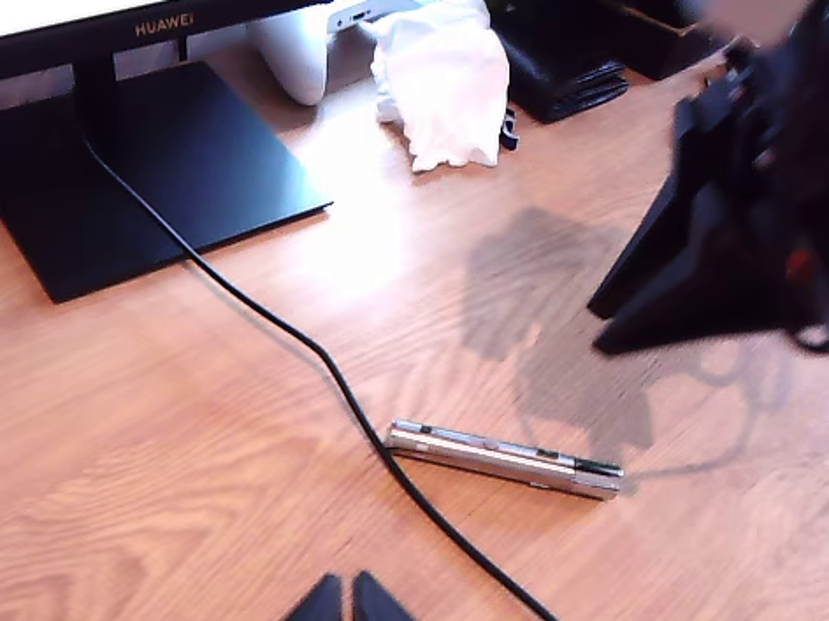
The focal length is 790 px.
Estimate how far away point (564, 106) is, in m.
0.578
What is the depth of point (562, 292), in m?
0.469
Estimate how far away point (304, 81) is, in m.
0.549
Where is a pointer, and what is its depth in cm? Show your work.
Location: (504, 456)
Opposite edges: (387, 432), (621, 486)
Apparent span = √((621 − 387)² + (486 − 432)²) = 240 px
Actual span ≈ 11.1 cm
Distance from the camera = focal length × actual span ÷ apparent span = 790 × 11.1 ÷ 240 = 36.5 cm
